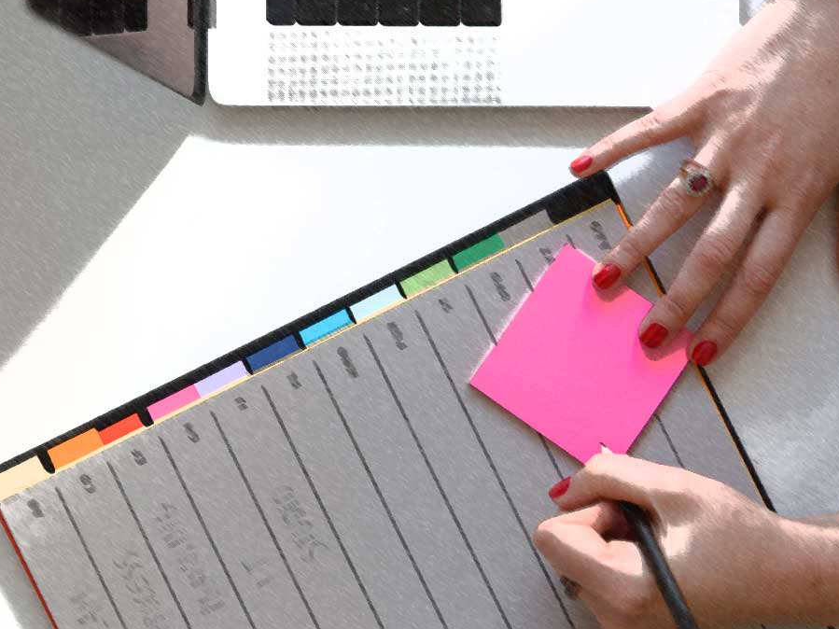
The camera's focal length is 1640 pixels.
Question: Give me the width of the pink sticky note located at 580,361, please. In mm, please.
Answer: Somewhere near 84 mm.

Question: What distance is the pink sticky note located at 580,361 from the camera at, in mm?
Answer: 791 mm or so.

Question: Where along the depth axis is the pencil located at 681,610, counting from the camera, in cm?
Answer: Depth: 73.5 cm.

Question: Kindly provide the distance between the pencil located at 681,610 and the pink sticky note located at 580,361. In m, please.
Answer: It's about 0.129 m.

